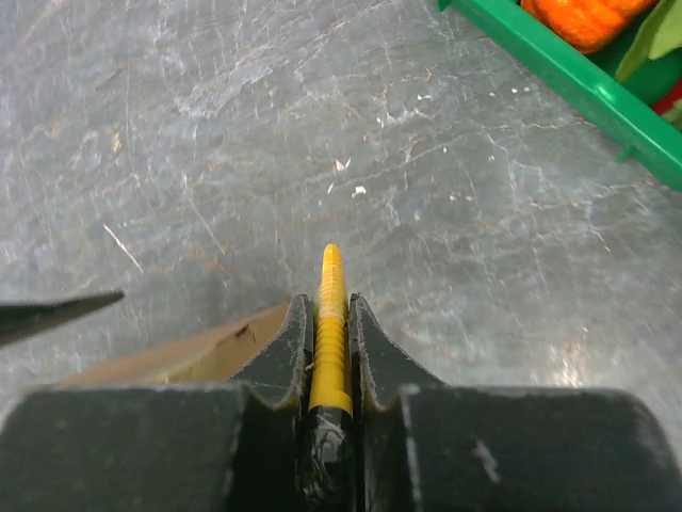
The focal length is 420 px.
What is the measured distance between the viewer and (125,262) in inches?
14.79

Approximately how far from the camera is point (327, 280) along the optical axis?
0.503 feet

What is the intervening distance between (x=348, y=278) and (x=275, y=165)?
10.8 cm

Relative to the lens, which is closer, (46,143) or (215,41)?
(215,41)

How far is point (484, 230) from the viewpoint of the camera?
0.860ft

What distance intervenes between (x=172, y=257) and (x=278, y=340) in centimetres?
28.3

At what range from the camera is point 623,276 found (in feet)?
0.76

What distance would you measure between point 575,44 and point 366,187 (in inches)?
5.71

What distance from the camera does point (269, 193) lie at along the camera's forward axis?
32.4cm

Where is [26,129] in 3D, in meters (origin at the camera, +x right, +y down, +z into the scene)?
(-0.342, -0.139, 0.450)

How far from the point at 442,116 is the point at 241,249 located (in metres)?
0.18

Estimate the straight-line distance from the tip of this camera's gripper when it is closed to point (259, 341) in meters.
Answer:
0.13

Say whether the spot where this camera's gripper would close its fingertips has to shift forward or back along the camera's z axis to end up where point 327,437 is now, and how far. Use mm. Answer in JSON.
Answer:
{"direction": "back", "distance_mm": 69}

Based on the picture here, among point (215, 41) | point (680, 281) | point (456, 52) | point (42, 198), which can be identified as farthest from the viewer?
point (42, 198)

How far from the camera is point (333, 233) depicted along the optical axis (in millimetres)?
301

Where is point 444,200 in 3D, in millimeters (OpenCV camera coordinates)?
(69, -37, 273)

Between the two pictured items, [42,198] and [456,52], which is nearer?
[456,52]

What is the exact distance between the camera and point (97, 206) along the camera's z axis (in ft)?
1.30

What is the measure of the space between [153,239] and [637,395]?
36.6 cm

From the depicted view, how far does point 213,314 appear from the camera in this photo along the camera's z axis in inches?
13.13

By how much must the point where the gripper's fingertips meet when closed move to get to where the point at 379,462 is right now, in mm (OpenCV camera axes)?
(8, 10, -92)

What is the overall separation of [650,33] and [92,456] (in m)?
0.25

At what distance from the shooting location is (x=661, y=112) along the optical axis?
0.688ft

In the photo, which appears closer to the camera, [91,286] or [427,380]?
[427,380]

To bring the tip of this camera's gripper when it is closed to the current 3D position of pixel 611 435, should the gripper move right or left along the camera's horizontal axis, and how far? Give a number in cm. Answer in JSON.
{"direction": "right", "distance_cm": 2.4}

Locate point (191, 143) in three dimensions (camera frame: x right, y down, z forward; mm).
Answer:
(-128, -98, 359)

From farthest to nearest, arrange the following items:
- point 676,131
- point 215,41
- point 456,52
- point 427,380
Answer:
point 215,41 → point 456,52 → point 676,131 → point 427,380
